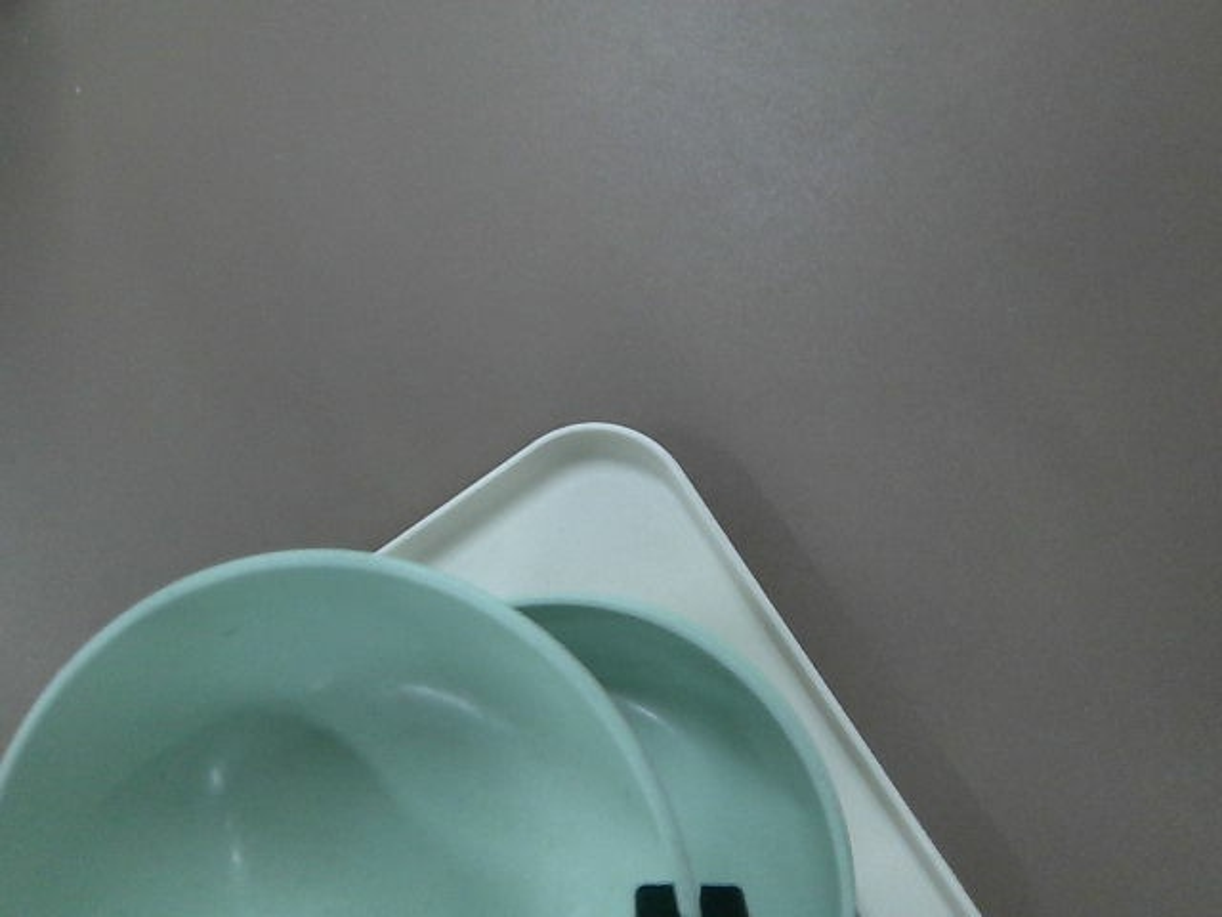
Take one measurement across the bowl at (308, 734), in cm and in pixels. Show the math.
True span ~ 12.5 cm
Edge pixels: (18, 733), (631, 733)
Span in the image = 631 - 18 = 613 px
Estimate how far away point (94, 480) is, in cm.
33.0
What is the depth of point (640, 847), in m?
0.189
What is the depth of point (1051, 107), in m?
0.274
